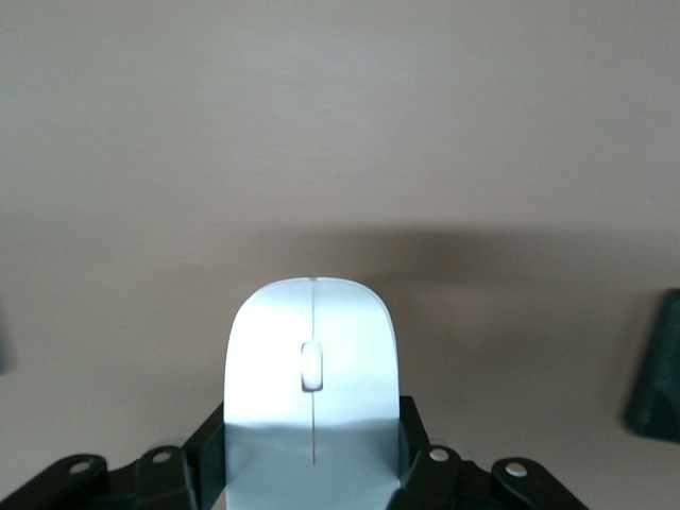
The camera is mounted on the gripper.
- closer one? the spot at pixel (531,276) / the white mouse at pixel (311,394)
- It looks like the white mouse at pixel (311,394) is nearer.
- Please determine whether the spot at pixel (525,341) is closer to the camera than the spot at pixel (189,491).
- no
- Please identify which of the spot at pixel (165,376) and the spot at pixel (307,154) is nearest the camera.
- It's the spot at pixel (307,154).
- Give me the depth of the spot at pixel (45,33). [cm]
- Close to 22 centimeters.
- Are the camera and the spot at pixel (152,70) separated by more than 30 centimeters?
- no
